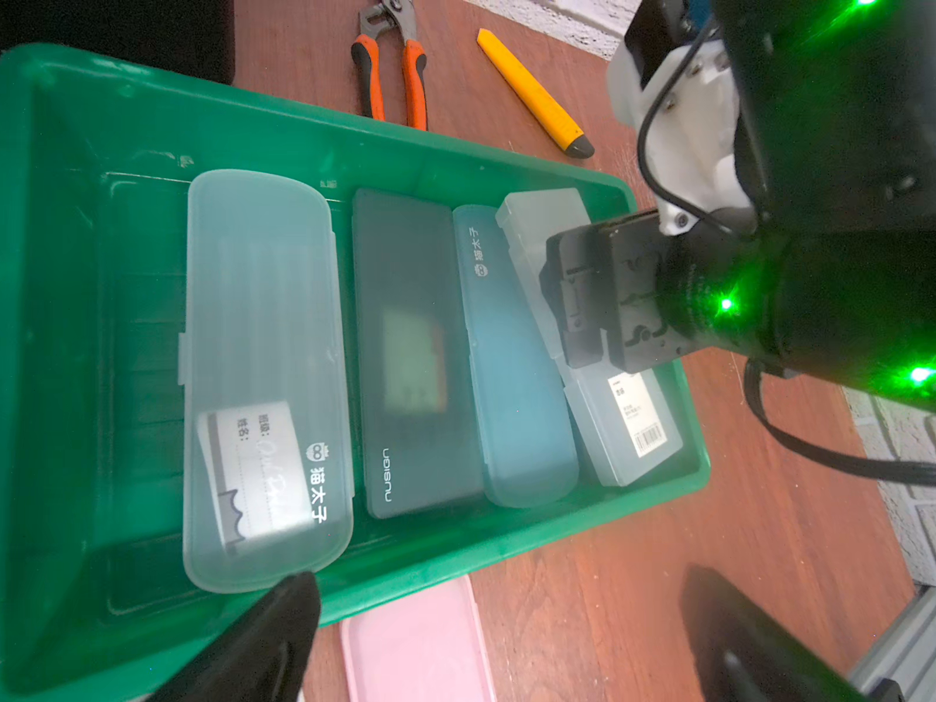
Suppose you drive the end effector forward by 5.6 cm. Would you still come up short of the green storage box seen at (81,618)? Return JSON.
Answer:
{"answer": false}
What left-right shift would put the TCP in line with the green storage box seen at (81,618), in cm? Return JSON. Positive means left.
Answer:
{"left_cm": 17}
